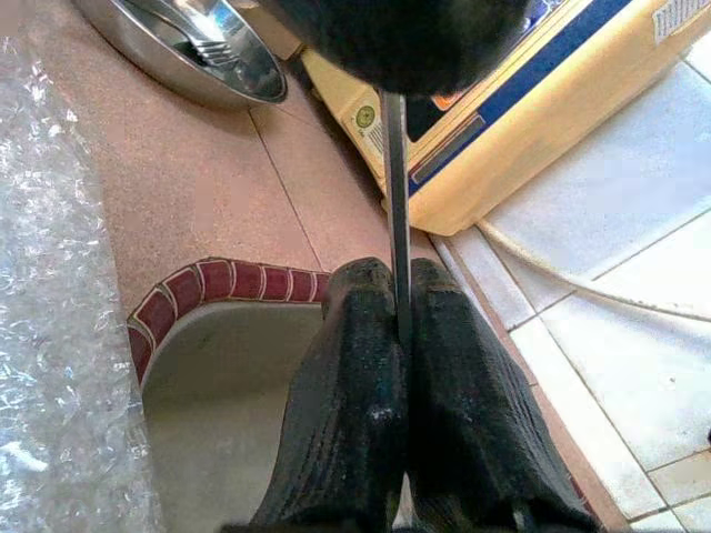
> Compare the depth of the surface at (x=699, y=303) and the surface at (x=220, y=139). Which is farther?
the surface at (x=699, y=303)
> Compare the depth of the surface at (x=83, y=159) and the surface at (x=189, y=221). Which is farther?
the surface at (x=189, y=221)
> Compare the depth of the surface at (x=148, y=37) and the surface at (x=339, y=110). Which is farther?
the surface at (x=339, y=110)
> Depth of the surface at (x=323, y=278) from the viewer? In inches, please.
11 inches
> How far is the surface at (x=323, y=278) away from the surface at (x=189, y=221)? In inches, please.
4 inches
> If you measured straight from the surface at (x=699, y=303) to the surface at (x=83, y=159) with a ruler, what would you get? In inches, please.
18 inches
